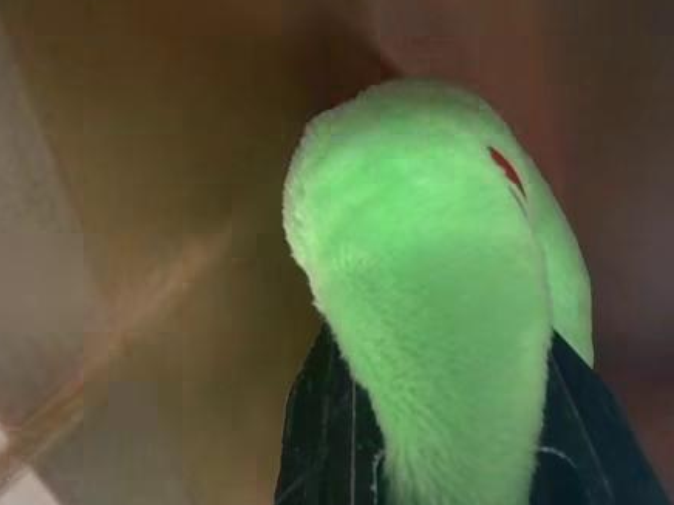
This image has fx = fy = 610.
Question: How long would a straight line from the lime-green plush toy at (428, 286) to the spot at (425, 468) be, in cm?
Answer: 1.9

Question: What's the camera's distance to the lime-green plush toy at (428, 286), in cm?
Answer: 6.7

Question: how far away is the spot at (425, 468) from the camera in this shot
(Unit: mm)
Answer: 63

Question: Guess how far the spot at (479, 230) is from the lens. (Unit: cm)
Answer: 6.7

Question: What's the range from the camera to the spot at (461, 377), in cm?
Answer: 6.5

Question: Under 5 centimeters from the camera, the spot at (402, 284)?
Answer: No

